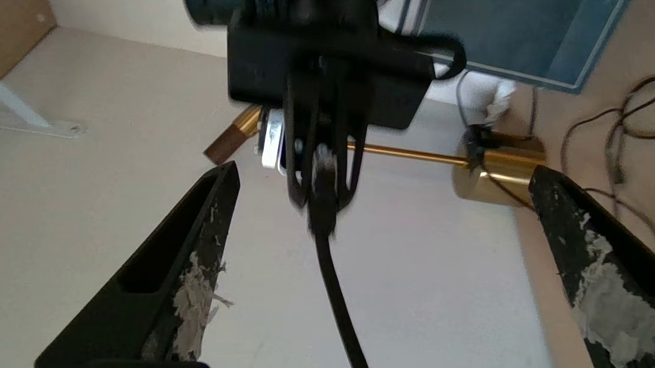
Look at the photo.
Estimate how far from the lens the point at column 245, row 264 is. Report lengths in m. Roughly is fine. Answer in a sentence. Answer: From where the picture was taken, the point at column 245, row 264 is about 0.56 metres away.
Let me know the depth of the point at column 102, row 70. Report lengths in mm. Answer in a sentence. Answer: From the lens, the point at column 102, row 70 is about 771 millimetres away.
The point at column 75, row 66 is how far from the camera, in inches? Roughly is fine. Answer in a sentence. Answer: The range from the camera to the point at column 75, row 66 is 30 inches.
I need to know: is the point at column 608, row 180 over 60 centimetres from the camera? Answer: No
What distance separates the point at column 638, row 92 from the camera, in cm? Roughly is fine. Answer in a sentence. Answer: The point at column 638, row 92 lies at roughly 43 centimetres from the camera.
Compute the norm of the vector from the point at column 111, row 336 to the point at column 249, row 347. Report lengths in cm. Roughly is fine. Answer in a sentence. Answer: Measured point to point, the point at column 111, row 336 and the point at column 249, row 347 are 46 centimetres apart.
